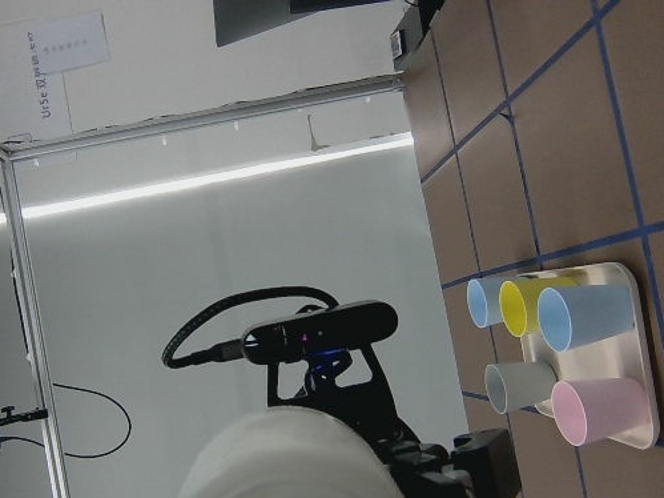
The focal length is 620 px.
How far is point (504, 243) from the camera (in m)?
1.014
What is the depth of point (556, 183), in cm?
81.7
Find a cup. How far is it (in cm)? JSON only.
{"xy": [592, 409], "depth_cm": 69.3}
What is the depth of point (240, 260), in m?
2.327
